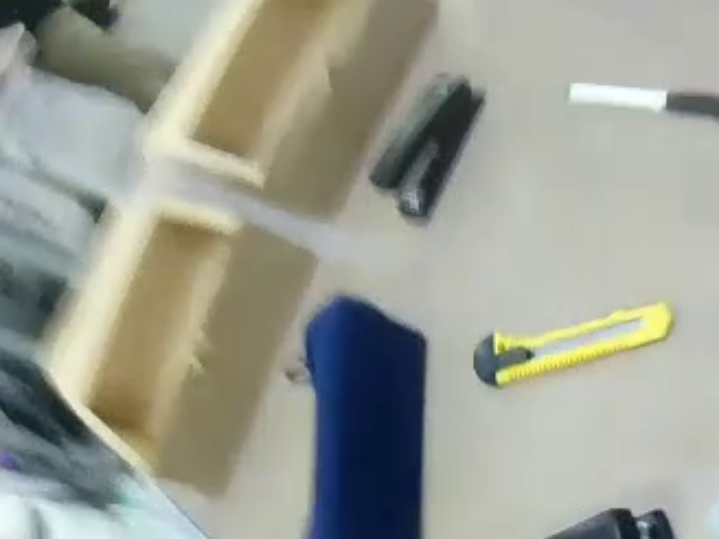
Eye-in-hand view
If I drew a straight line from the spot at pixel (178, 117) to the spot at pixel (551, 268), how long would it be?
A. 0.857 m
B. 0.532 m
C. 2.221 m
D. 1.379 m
B
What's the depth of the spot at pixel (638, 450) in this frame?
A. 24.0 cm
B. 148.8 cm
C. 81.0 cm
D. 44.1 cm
D
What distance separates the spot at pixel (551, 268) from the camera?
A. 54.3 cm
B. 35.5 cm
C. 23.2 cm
A
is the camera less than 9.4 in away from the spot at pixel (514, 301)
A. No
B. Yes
A
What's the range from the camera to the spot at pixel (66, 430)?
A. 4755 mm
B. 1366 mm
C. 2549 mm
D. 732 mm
C
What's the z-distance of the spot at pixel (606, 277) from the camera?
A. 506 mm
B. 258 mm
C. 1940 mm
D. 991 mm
A
